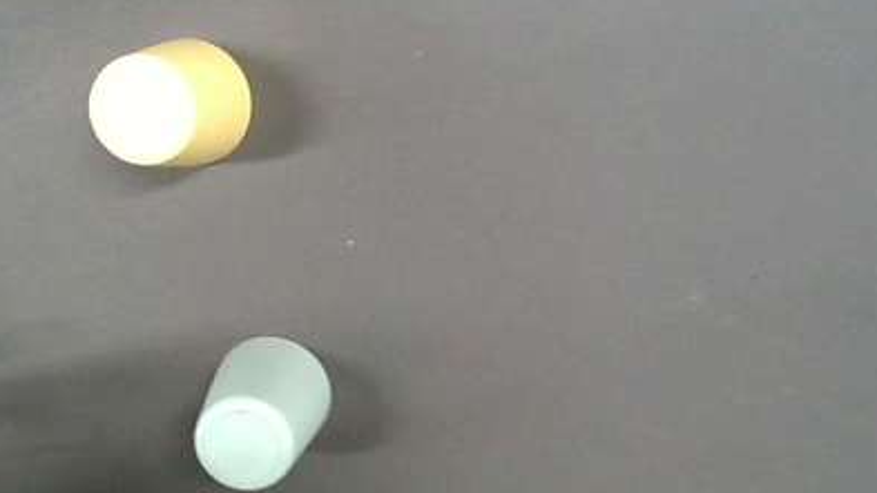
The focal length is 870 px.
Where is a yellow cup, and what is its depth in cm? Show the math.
Pixel: (168, 105)
Edge pixels: (170, 43), (170, 166)
Apparent span = 166 − 43 = 123 px
Physical span ≈ 6.5 cm
Depth = focal length × physical span / apparent span = 870 × 6.5 / 123 = 46.0 cm
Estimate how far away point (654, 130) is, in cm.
51.2
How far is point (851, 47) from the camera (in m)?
0.496
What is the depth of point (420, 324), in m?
0.547
